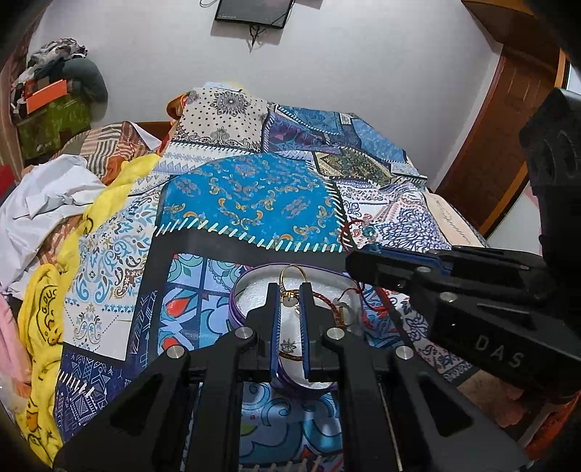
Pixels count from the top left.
1. Estimate the true distance between the round purple-rimmed box @ (254, 287) and the point at (170, 355). (Unit: cm) Use a full sentence.
distance from the round purple-rimmed box @ (254, 287) to the point at (170, 355) is roughly 10.3 cm
2. Say which is nearer to the lens: the round purple-rimmed box @ (254, 287) or the patchwork bedspread @ (254, 196). Use a full sentence.
Comparing the round purple-rimmed box @ (254, 287) and the patchwork bedspread @ (254, 196), the smaller distance from the camera belongs to the round purple-rimmed box.
3. Depth-wise, the point at (323, 333) or the point at (355, 186): which comes first? Use a full sentence.
Between the point at (323, 333) and the point at (355, 186), the one closer to the camera is the point at (323, 333).
4. I need to know: is the point at (447, 358) nearer the camera than the point at (297, 75) is? Reply YES or NO.
YES.
5. From the camera's viewpoint, is the point at (386, 279) closer in than the point at (170, 355)? Reply YES or NO.
NO.
6. How far away from the viewer does the point at (272, 266) sit? (Unit: cm) Use a full sentence.
The estimated depth of the point at (272, 266) from the camera is 17.0 cm.
7. how far is it the patchwork bedspread @ (254, 196) to the point at (355, 186)
(Unit: cm) Use a full sentence.
The patchwork bedspread @ (254, 196) and the point at (355, 186) are 16.4 cm apart.
